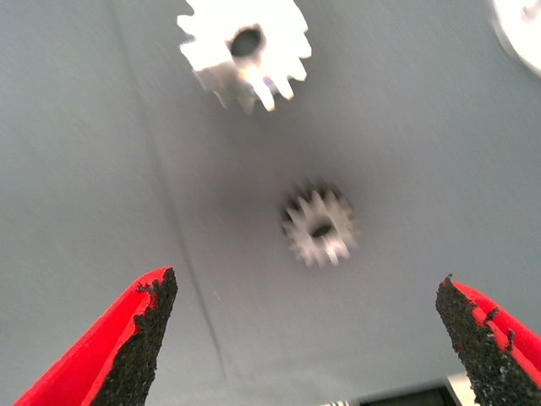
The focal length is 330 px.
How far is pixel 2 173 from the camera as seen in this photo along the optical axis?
0.17 m

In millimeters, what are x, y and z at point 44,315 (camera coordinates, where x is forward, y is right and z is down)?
(218, -155, 72)

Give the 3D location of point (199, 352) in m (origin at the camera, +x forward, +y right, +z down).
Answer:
(0.252, -0.058, 0.111)

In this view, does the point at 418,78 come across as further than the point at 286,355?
No

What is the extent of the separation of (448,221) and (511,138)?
6.4 cm

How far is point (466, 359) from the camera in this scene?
0.08 metres

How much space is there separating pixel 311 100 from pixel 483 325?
5.42 inches

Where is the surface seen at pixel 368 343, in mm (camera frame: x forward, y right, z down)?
(272, 76, 113)

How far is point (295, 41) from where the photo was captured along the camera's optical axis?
5.33 inches

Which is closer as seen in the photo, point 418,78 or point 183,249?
point 418,78

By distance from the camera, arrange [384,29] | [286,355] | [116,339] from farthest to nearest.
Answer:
[286,355] → [384,29] → [116,339]

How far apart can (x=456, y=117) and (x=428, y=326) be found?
0.17 m

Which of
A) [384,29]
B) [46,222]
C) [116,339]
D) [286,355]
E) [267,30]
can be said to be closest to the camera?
[116,339]

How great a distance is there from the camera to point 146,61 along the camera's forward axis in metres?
0.16

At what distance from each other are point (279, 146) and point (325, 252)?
0.220ft

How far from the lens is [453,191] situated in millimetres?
217

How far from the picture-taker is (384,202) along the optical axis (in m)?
0.21

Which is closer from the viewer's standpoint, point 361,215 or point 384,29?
point 384,29

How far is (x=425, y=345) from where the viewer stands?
11.09 inches

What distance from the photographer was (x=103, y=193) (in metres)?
0.19

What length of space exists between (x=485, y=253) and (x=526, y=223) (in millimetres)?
34

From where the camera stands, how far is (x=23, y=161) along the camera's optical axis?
0.17 m

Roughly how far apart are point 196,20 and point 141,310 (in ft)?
0.37
